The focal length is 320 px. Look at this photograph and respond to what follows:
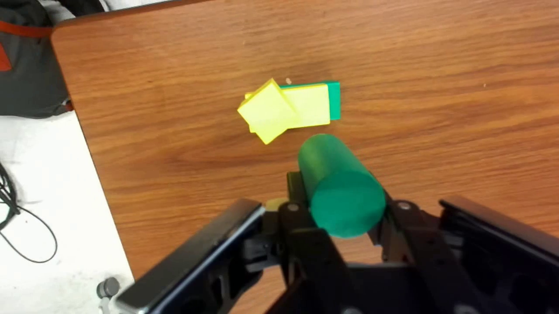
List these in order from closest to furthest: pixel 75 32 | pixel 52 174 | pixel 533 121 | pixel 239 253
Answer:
1. pixel 239 253
2. pixel 75 32
3. pixel 533 121
4. pixel 52 174

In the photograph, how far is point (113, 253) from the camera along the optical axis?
4.307 feet

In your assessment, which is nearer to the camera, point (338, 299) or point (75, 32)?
point (338, 299)

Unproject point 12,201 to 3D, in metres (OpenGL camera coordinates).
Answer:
(-1.023, -0.167, -1.225)

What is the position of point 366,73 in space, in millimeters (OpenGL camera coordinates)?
(71, 69, -262)

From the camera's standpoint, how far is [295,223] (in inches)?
4.47

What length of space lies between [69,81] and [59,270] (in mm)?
1413

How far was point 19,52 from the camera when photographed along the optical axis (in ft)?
2.617

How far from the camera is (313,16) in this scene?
0.814 ft

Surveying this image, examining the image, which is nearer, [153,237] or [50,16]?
[153,237]

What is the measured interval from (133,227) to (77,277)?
1.336 m

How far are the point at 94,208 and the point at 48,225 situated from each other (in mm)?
207

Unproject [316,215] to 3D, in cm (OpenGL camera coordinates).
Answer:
(1.5, -2.4, -13.1)

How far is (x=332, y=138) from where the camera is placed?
17.1cm

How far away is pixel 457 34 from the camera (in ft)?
0.828

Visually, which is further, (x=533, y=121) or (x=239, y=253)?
(x=533, y=121)

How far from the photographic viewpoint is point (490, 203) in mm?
300

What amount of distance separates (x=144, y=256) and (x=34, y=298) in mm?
1504

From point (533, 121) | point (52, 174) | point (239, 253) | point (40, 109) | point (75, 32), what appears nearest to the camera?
point (239, 253)

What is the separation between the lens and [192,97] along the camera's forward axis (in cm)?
26.7

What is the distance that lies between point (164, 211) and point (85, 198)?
3.715ft

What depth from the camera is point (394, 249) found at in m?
0.115

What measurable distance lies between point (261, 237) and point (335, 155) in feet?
0.172
